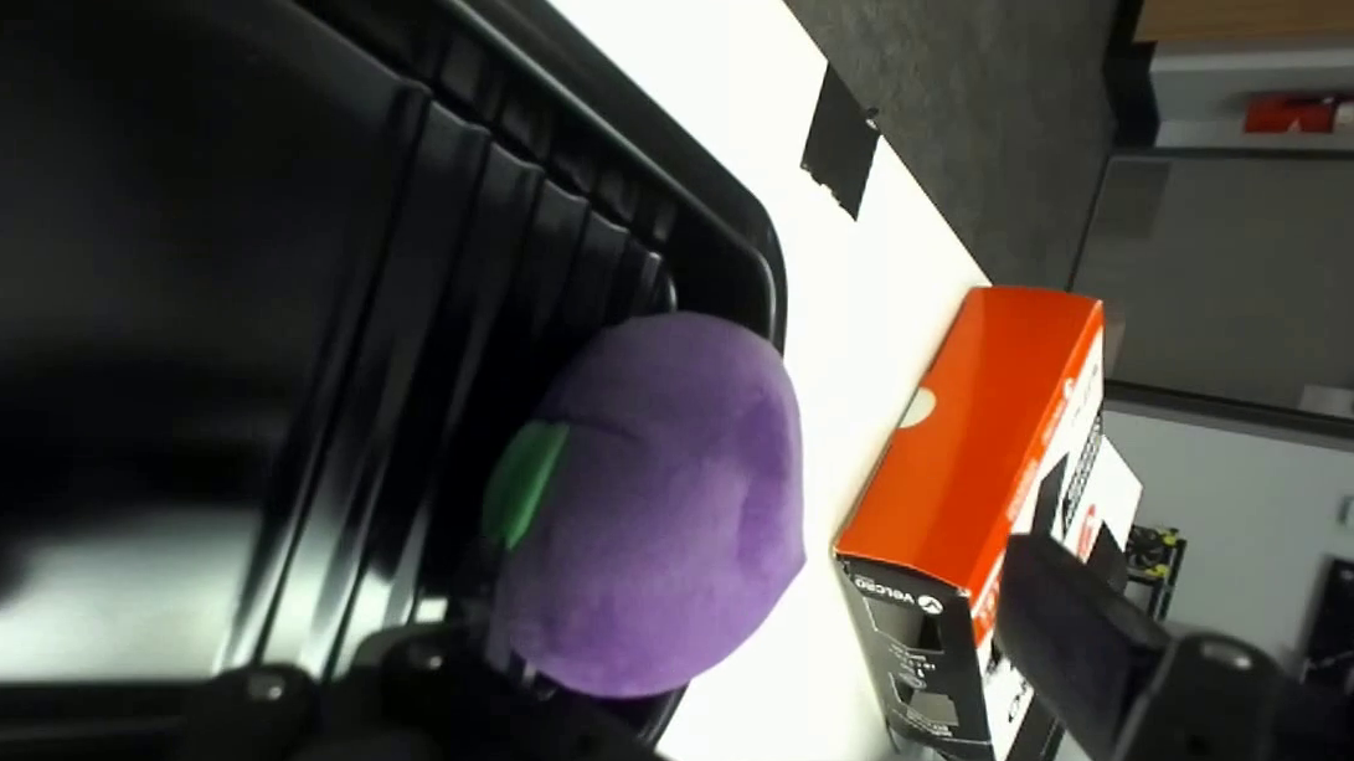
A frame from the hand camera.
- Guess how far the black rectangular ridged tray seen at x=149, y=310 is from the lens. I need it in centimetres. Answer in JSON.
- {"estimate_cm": 14.0}
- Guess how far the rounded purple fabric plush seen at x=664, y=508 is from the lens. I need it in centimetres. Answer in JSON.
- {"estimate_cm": 17.2}
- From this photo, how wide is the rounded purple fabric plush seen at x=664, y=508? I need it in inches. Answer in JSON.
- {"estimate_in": 2.7}
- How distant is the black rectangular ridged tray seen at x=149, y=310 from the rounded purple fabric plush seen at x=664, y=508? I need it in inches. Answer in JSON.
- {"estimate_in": 3.7}
